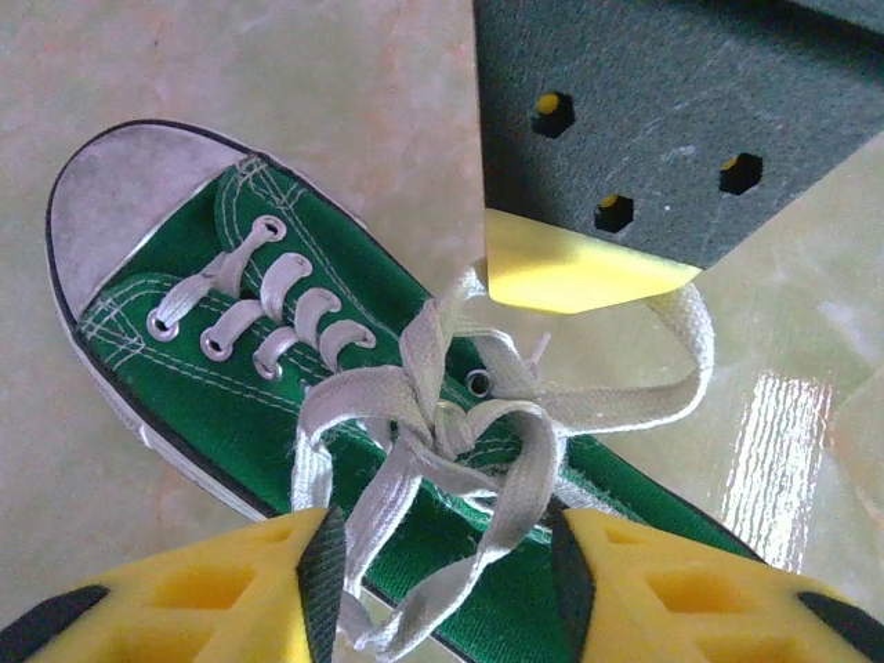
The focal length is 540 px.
> Which sits closer to the camera, the green canvas sneaker at [263, 344] or the knot at [452, 431], in this frame?
1) the green canvas sneaker
2) the knot
2
